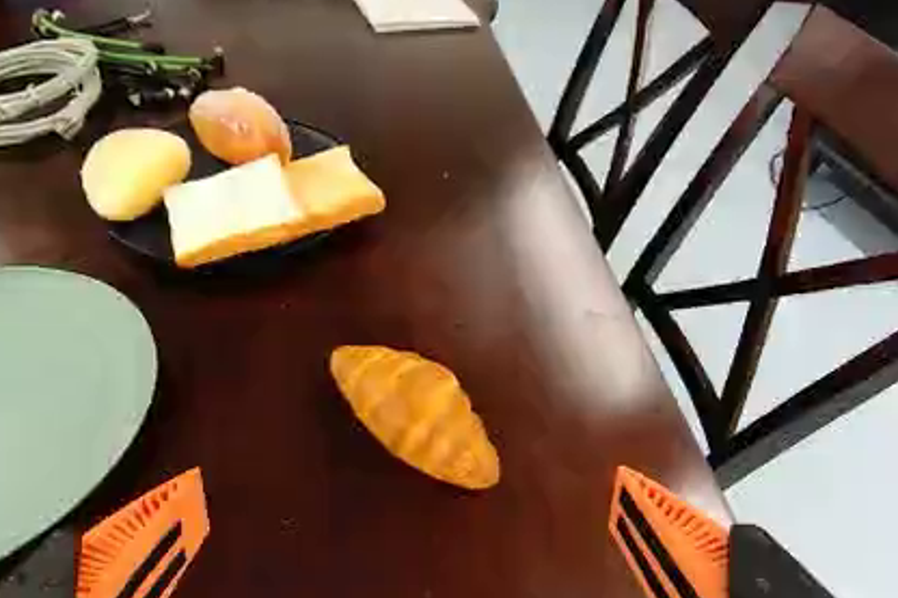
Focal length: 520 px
**Hey, how wide's the golden croissant located at <406, 398>?**
About 2.5 in.

**Guess the length of the golden croissant located at <406, 398>.**
That's around 5.3 in.

**Please tell me whether the golden croissant located at <406, 398> or the black plate located at <147, 236> is farther from the camera.**
I think the black plate.

**Length of the straight line joining the black plate located at <147, 236> and the golden croissant located at <406, 398>?**
Around 11.8 in, point to point.

